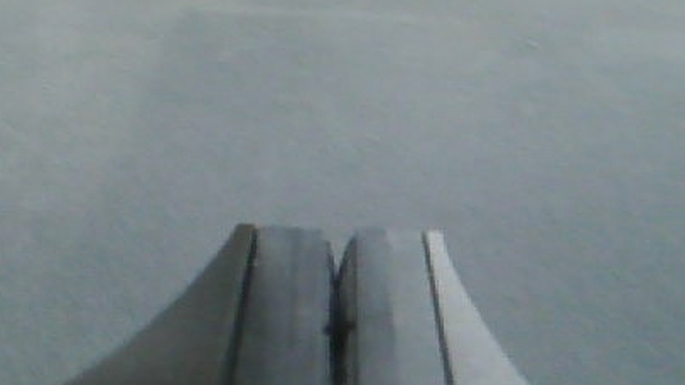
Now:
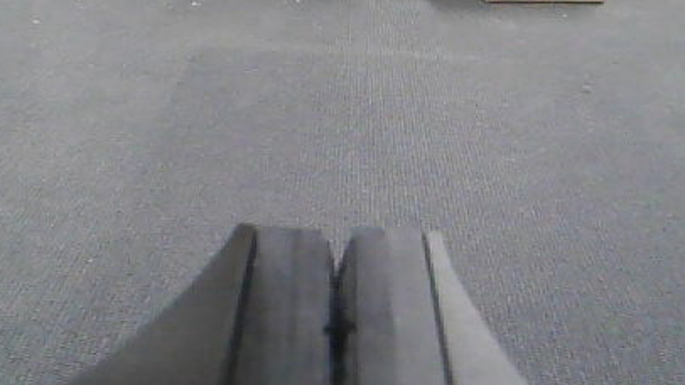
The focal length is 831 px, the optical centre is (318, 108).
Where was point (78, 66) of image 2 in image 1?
[76, 26]
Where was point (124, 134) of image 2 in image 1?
[122, 79]
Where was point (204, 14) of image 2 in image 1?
out of view
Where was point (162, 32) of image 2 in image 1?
out of view
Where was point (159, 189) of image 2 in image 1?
[156, 122]
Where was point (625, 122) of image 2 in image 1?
[564, 70]
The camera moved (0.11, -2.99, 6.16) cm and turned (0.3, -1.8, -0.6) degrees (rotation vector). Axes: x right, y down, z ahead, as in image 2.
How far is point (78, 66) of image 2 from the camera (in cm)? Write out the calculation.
In image 1: (76, 26)
Lens distortion: small
Without the rotation = (76, 26) rotated by (-0.3, 1.8, 0.6) degrees = (105, 29)
Parallax in y = 29 - 66 = -37 px
Pixels from centre = 29 - 108 = -79 px
Depth = (focal length × move down - pixels from centre × move ahead) / parallax = (831 × (-2.99) - (-79) × 6.16) / (-37) = (-2484.69 - (-486.64)) / (-37) = -1998.05 / (-37) = 54.0 cm
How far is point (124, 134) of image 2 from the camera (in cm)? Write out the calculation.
In image 1: (122, 79)
Lens distortion: small
Without the rotation = (122, 79) rotated by (-0.3, 1.8, 0.6) degrees = (150, 82)
Parallax in y = 82 - 134 = -52 px
Pixels from centre = 82 - 108 = -26 px
Depth = (focal length × move down - pixels from centre × move ahead) / parallax = (831 × (-2.99) - (-26) × 6.16) / (-52) = (-2484.69 - (-160.16)) / (-52) = -2324.53 / (-52) = 44.7 cm
